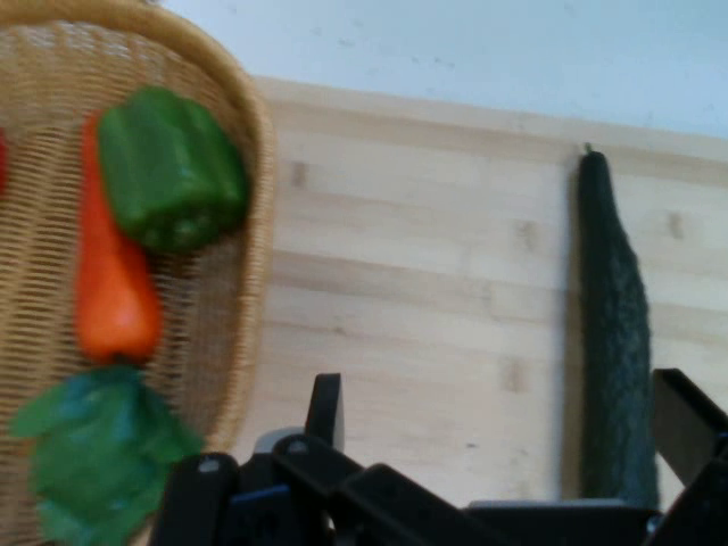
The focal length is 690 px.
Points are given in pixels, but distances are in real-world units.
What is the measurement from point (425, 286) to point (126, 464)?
0.637ft

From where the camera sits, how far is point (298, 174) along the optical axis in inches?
17.86

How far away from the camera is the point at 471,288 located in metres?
0.420

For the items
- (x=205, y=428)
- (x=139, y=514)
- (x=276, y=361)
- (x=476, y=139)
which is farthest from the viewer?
(x=476, y=139)

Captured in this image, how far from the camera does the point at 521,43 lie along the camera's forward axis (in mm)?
521

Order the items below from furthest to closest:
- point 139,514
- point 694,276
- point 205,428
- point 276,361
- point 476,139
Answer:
point 476,139, point 694,276, point 276,361, point 205,428, point 139,514

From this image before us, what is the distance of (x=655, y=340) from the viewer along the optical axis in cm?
40.8

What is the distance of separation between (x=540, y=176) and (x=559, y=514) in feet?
1.242

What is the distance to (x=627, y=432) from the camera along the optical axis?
346 mm

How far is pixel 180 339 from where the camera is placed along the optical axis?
38.8 centimetres

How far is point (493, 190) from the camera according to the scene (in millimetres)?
455

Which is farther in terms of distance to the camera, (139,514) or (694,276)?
(694,276)

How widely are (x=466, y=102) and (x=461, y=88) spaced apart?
0.048 ft

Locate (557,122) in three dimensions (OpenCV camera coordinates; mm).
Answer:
(135, -106, 484)

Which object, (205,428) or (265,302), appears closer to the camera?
(205,428)

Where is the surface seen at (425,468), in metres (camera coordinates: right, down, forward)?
(0.033, 0.104, 0.368)

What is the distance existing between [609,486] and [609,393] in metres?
0.049

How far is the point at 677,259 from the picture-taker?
0.435 m

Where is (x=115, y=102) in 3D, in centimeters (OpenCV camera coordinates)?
(-16.1, -11.0, 44.8)

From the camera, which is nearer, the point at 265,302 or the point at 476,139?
the point at 265,302

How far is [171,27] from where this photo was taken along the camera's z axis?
410 mm

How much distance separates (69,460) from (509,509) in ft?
0.885

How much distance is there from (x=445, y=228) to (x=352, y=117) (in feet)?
0.351
